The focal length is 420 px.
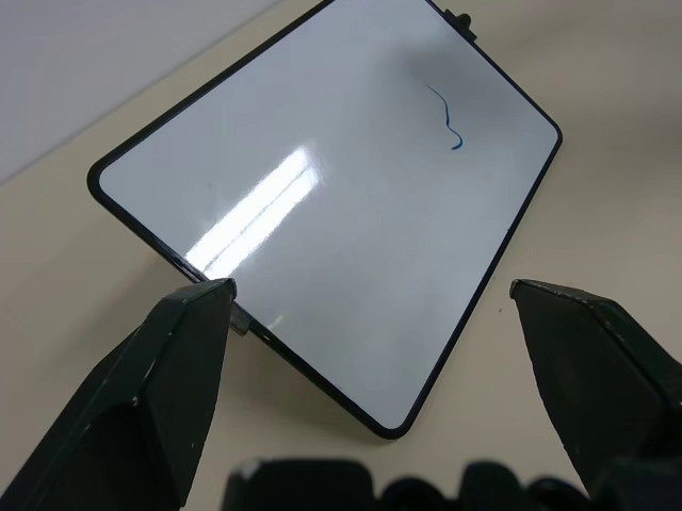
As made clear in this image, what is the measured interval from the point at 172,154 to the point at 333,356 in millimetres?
121

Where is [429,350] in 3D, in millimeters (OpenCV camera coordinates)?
(48, 49, 222)

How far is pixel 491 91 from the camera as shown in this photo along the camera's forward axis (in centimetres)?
30.2

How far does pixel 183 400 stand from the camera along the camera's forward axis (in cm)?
7.1

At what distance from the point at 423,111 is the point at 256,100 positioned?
0.111m

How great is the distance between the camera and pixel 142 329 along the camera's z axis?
71mm

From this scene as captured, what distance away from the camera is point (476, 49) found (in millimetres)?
308

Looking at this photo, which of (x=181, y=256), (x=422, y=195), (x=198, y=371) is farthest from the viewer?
(x=422, y=195)

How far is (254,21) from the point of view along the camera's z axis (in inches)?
15.46

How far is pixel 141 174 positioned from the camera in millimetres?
184

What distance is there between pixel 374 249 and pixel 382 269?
0.012m

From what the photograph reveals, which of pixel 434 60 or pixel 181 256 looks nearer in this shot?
pixel 181 256

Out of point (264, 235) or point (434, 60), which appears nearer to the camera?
point (264, 235)

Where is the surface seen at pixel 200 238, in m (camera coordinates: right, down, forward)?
(-0.062, -0.009, 0.189)

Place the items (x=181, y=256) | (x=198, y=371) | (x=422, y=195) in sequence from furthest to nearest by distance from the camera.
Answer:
1. (x=422, y=195)
2. (x=181, y=256)
3. (x=198, y=371)

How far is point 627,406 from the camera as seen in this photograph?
0.066m

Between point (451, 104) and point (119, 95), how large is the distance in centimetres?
27.1

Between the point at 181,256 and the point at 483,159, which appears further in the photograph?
the point at 483,159

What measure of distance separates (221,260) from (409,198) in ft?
0.383

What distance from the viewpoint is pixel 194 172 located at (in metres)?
0.194

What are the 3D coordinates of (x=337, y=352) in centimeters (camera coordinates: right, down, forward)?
(-0.1, 4.6, 20.4)

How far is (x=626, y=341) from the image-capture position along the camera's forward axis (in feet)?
0.220

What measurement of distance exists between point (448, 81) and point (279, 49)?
121mm
